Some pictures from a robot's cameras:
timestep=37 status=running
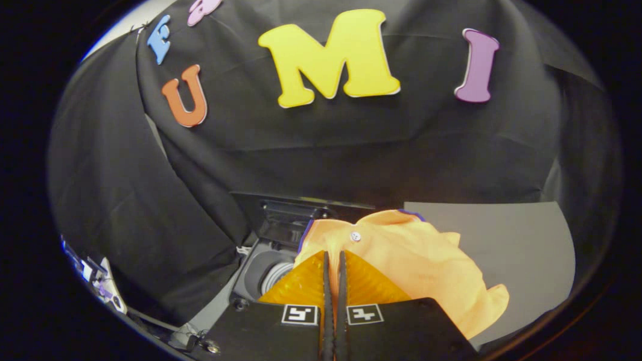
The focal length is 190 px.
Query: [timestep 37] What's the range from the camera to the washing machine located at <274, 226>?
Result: 18.2 inches
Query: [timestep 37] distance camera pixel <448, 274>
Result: 4.1 inches
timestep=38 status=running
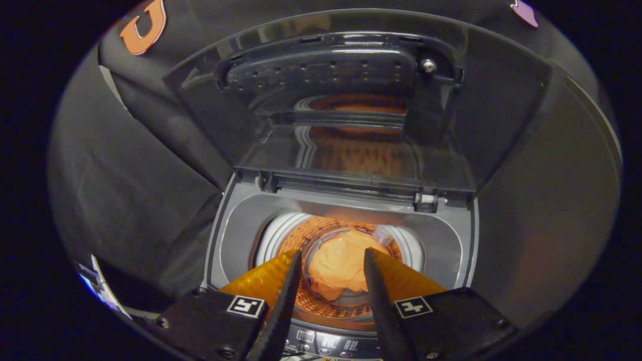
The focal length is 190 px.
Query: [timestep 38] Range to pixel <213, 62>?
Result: 4.6 inches
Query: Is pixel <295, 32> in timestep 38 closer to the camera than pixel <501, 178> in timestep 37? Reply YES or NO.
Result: YES
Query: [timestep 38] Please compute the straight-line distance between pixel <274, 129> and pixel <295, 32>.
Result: 4.3 inches
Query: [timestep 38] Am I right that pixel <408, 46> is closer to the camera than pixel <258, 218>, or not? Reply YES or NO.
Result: YES
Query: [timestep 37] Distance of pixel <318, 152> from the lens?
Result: 26.3 inches
